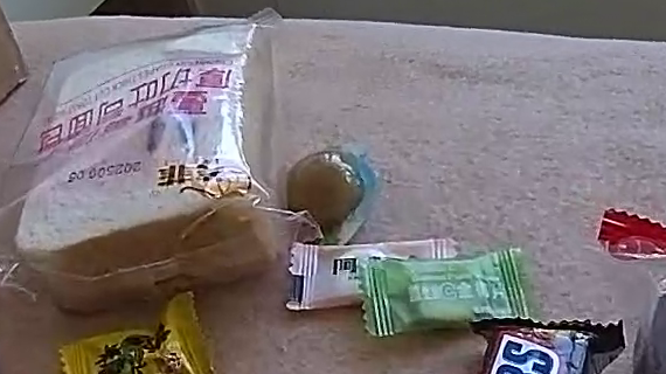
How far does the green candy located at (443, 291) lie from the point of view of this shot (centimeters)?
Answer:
about 19.4 centimeters
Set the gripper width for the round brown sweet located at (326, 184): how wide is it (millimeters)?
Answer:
about 26 millimeters
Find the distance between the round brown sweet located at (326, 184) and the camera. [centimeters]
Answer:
about 21.6 centimeters
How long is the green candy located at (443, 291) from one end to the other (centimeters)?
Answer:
about 4.7 centimeters
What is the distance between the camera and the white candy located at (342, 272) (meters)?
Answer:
about 0.206 meters
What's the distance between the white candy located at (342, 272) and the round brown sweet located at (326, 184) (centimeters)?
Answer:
about 2.9 centimeters
